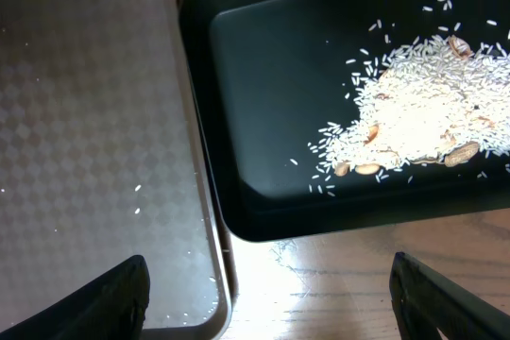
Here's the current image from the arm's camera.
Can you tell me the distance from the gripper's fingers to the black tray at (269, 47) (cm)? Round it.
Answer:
Roughly 19 centimeters.
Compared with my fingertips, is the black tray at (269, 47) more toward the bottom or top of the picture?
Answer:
Top.
